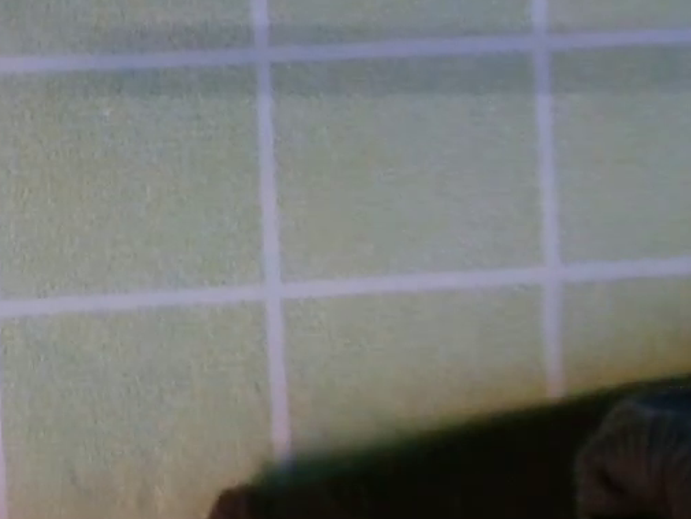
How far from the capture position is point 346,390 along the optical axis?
0.680 feet

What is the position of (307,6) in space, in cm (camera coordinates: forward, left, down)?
(20.9, 0.7, -4.2)

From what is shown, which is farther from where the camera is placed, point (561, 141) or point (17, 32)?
point (561, 141)

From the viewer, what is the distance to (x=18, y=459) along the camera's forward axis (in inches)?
7.67

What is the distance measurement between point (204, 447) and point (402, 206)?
0.052 meters

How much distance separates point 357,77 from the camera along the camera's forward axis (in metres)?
0.211

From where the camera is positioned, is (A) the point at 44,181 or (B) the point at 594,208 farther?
(B) the point at 594,208

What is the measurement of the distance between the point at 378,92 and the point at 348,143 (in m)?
0.010

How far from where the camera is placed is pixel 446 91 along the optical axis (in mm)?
214

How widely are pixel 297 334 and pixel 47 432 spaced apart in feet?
0.146

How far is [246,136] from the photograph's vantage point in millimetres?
206

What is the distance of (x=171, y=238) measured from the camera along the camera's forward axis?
20.2cm

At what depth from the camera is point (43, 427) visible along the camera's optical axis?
0.196m

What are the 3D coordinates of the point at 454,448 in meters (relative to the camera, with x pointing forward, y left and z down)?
(0.208, -0.018, 0.032)

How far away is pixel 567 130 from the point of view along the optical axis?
0.218 metres

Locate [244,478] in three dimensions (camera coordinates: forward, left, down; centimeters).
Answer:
(20.3, 1.7, 3.6)

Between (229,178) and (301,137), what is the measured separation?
0.014 meters

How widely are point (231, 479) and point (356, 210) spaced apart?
0.050 meters

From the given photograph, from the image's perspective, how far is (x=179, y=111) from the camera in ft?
0.668

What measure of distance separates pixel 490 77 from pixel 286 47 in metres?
0.035
